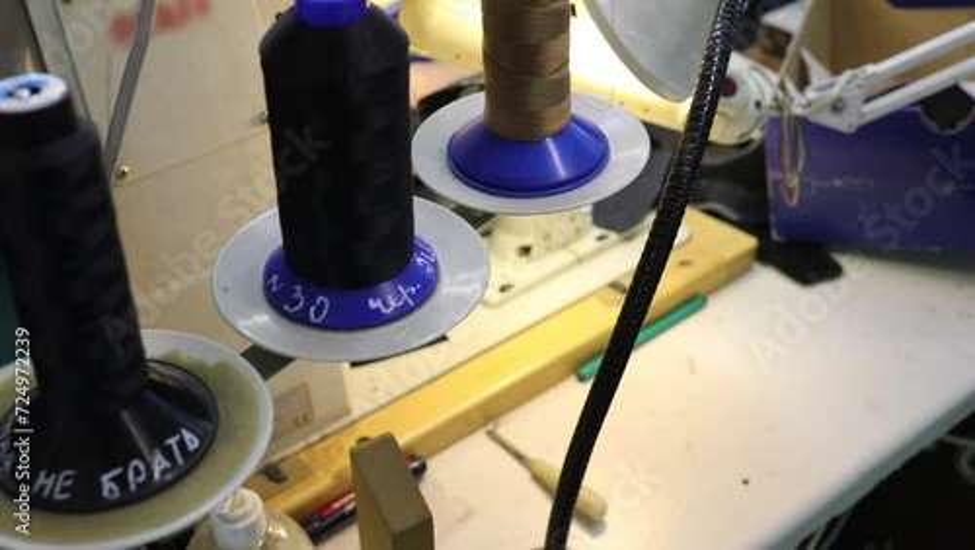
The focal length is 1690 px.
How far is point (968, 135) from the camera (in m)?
1.246
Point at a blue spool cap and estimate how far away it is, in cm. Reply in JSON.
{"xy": [351, 299], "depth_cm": 80.3}
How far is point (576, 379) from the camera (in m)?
1.206
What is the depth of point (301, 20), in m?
0.754
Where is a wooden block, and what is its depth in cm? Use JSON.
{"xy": [506, 371], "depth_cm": 117.7}
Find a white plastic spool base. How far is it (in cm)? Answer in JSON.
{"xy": [351, 342], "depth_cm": 79.2}
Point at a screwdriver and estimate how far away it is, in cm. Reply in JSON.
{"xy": [550, 480], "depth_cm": 111.9}
